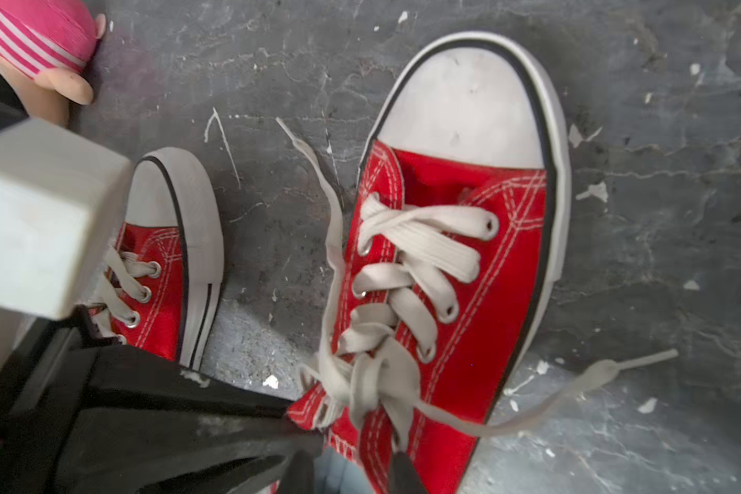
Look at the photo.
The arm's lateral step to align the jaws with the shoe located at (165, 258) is 12.1 centimeters to the left.
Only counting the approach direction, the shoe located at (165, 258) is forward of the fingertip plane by 13.7 centimeters.
